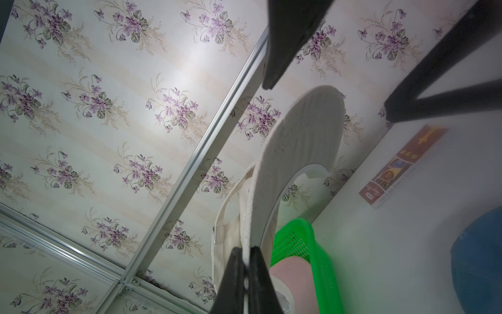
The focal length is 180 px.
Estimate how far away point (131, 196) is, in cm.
55.1
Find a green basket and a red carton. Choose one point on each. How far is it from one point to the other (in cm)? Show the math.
Green basket: at (295, 242), depth ≈ 44.3 cm
Red carton: at (400, 167), depth ≈ 35.8 cm
Offset across the image ≈ 26.4 cm
Depth offset = 44.3 - 35.8 = 8.5 cm
Distance = √(offset across the image² + depth offset²) = √(26.4² + 8.5²) = 27.7 cm
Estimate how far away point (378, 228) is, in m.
0.344
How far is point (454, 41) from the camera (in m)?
0.082
